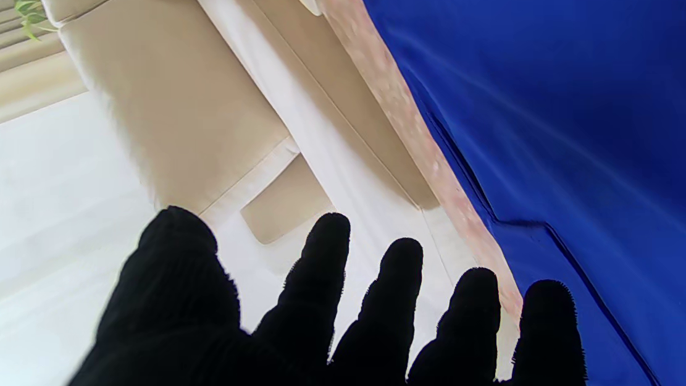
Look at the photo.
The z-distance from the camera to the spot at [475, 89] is 26.7 cm.
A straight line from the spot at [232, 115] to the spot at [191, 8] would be 21.9 cm long.
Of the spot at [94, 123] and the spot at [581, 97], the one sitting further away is the spot at [94, 123].
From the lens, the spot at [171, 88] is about 51.7 cm away.
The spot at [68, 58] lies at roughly 49.1 cm from the camera.
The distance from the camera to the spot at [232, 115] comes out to 51.6 cm.
